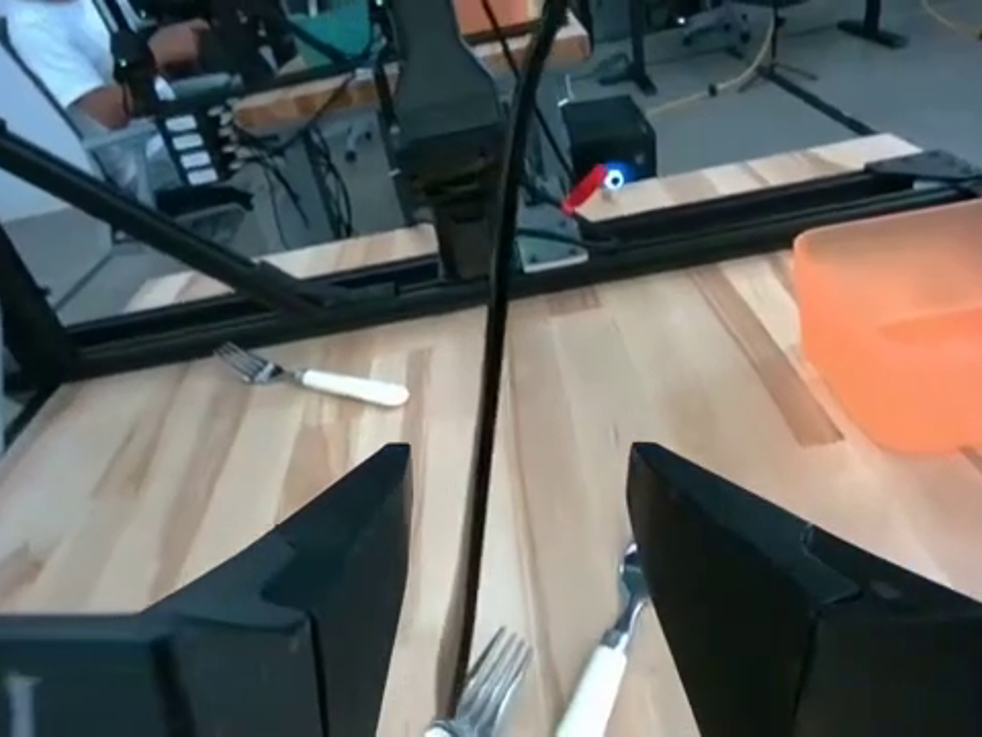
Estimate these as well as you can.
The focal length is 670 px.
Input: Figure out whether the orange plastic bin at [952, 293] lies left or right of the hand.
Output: right
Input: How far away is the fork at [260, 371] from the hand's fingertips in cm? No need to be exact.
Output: 42
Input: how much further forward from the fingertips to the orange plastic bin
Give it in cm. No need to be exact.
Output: 29
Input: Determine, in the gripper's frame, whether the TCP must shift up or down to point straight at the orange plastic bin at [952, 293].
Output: down
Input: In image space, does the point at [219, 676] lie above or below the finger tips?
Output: below
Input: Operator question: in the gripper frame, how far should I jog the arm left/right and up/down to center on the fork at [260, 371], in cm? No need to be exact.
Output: 17 to the left, then 12 down
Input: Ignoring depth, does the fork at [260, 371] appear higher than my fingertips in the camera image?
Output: yes
